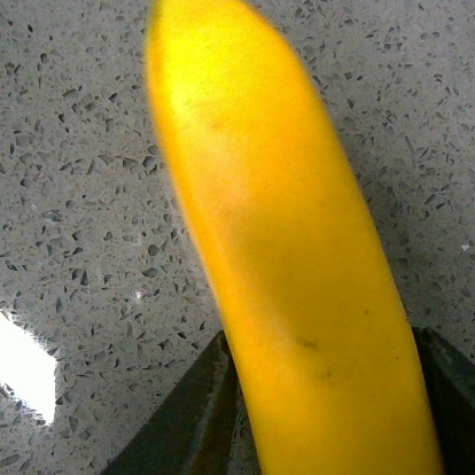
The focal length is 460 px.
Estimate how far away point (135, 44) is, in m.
0.12
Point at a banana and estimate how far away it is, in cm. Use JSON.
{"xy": [282, 228], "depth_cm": 7.7}
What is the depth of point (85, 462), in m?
0.10
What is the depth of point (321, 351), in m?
0.07
